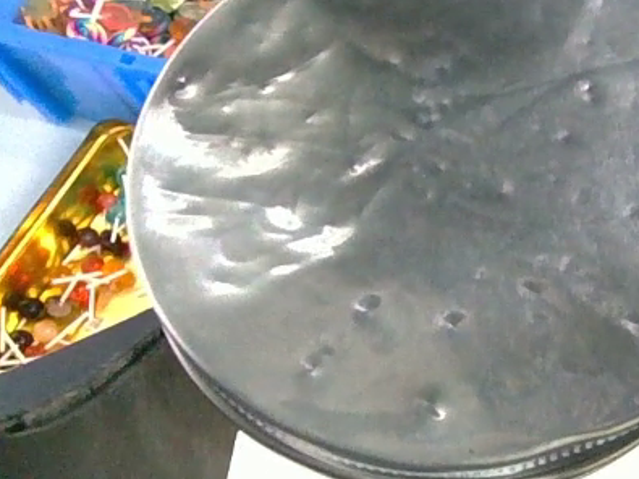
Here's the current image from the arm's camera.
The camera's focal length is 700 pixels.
Compute the norm of the vector from point (308, 50) to point (5, 251). (in cm) Format: JSON
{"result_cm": 42.1}
Distance from point (442, 235) to point (444, 392), in cm? Format: JSON
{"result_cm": 1.8}
Say the depth of point (444, 392). (in cm) Format: JSON
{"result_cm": 7.3}
If you measured from the camera, would point (308, 50) or point (630, 384) be closer? Format: JSON
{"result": "point (630, 384)"}
I want to know how far point (5, 251) is from the camera. (in cm) Format: JSON
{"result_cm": 47.2}
Please report the distance between the lens and point (41, 16). (in cm) Format: JSON
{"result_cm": 52.5}
